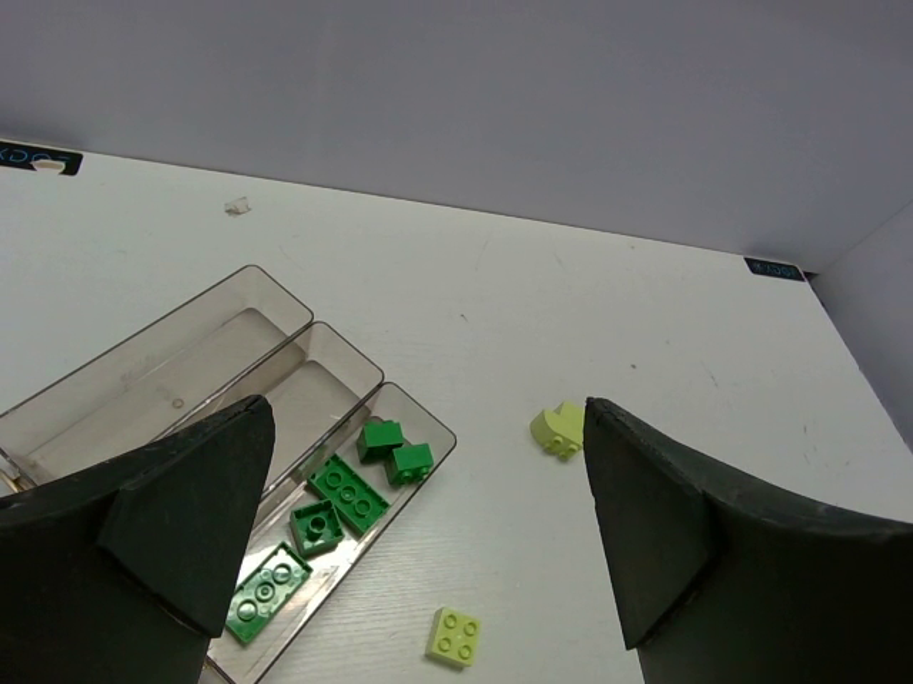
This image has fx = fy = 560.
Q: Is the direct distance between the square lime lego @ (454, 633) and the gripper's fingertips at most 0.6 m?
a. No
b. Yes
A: b
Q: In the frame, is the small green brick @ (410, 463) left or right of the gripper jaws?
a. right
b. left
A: b
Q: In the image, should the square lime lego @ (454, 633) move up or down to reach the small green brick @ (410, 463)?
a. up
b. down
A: a
